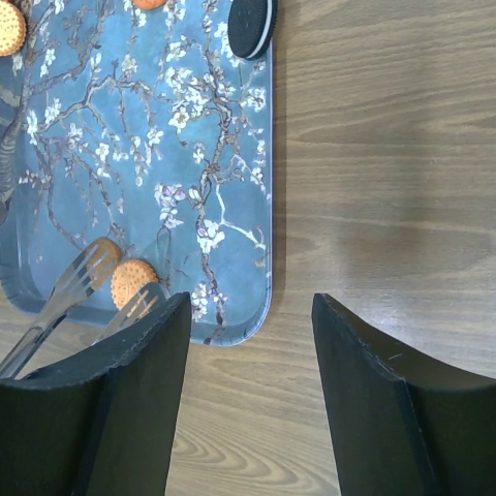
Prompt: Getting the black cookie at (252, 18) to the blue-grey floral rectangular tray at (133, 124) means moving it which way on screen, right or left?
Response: left

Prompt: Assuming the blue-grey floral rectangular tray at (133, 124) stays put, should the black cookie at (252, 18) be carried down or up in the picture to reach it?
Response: down

